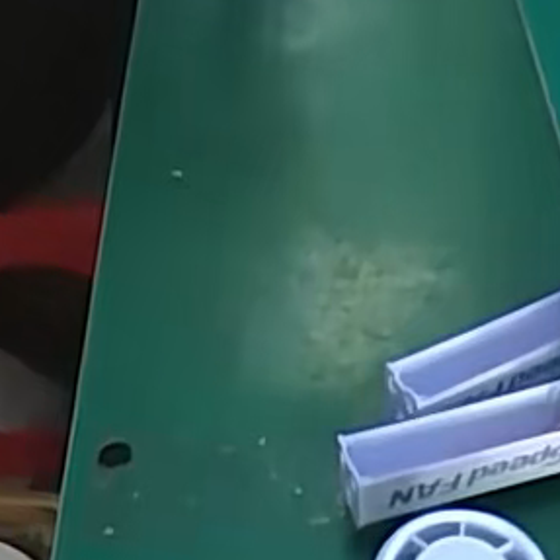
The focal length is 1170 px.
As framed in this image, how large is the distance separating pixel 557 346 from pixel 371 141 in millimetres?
388

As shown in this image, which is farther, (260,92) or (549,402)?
(260,92)

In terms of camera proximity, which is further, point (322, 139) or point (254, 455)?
point (322, 139)

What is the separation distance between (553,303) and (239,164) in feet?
1.55

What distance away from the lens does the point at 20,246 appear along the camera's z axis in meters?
1.13

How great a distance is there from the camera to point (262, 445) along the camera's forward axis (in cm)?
50.7

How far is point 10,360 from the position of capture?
64.56 inches

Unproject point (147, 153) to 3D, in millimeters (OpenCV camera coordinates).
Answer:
(-114, -109, 1027)

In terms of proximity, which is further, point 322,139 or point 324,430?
point 322,139

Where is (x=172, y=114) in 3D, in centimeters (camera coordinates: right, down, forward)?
(-8.8, -13.6, 98.4)

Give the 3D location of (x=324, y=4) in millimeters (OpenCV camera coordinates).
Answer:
(33, -201, 878)

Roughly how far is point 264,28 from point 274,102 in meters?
0.06

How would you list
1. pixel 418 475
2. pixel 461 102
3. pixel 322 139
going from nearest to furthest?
pixel 418 475, pixel 461 102, pixel 322 139

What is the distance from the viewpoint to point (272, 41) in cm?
85.7

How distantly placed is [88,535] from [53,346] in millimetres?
1062

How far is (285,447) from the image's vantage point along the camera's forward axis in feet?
1.69

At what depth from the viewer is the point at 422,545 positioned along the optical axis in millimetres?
388

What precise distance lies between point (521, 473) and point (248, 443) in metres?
0.12

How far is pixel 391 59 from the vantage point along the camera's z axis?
830 mm

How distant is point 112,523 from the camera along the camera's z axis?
488 mm

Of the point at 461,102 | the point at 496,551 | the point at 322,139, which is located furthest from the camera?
the point at 322,139

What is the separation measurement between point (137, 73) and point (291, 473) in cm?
60.5

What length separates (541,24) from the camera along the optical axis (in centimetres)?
107.5
